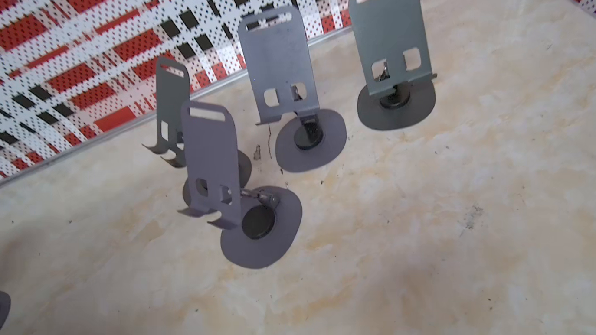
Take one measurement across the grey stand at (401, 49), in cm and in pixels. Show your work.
Real span ≈ 6.0 cm
Opposite edges: (358, 53), (427, 47)
Span in pixels = √((427 − 358)² + (53 − 47)²) = 69 px
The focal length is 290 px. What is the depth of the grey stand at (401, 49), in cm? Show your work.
Depth = focal length × real span / span in pixels = 290 × 6.0 / 69 = 25.2 cm
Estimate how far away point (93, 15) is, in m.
0.387
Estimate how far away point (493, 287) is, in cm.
20.3
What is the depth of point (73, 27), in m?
0.391
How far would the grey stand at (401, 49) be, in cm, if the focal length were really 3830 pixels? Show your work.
Depth = focal length × real span / span in pixels = 3830 × 6.0 / 69 = 333.0 cm
